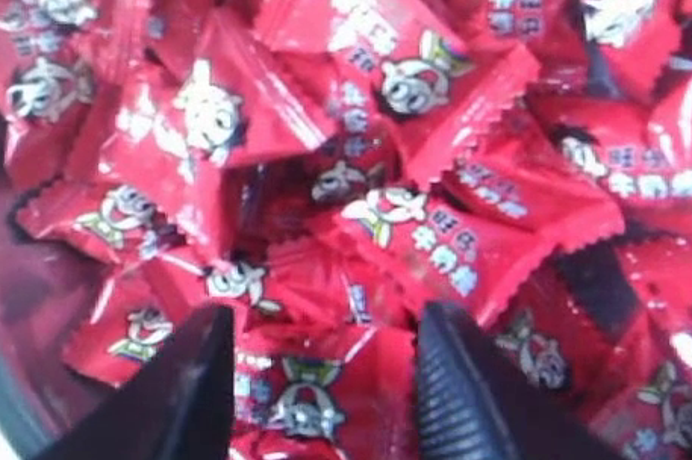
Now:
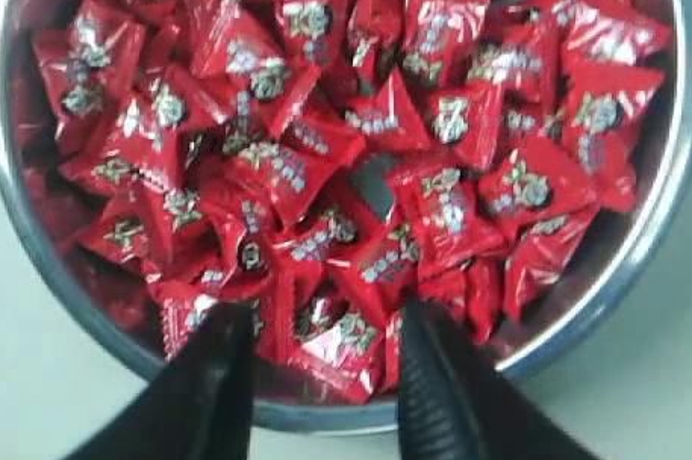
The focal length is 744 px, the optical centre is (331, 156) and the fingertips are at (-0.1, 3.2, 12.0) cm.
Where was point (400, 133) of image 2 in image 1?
out of view
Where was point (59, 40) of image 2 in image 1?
out of view
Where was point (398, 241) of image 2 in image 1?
[660, 406]
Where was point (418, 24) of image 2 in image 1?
out of view
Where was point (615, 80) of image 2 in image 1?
out of view
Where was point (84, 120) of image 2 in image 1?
[57, 123]
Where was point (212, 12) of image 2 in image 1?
out of view
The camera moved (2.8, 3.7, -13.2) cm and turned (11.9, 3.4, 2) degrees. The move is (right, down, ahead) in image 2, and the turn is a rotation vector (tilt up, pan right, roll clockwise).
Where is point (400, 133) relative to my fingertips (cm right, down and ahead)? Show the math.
Match in image 1: out of view, so can't triangulate
Depth ~ 24.6 cm
Right of the camera = (x - centre x) * depth / focal length = (400 - 331) * 24.6 / 744 = 2.3 cm
Down from the camera = (y - centre y) * depth / focal length = (133 - 156) * 24.6 / 744 = -0.8 cm
Offset = (right, down, depth) - fingertips = (2.3, -0.8, 24.6) - (-0.1, 3.2, 12.0) = (2.4, -4.0, 12.6) cm
Would the fingertips close on that exact spot? no
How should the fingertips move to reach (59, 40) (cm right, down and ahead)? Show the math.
Match in image 1: out of view, so can't triangulate
Depth ~ 27.2 cm
Right of the camera = (x - centre x) * depth / focal length = (59 - 331) * 27.2 / 744 = -9.9 cm
Down from the camera = (y - centre y) * depth / focal length = (40 - 156) * 27.2 / 744 = -4.2 cm
Offset = (right, down, depth) - fingertips = (-9.9, -4.2, 27.2) - (-0.1, 3.2, 12.0) = (-9.8, -7.4, 15.2) cm
Would the fingertips close on that exact spot? no
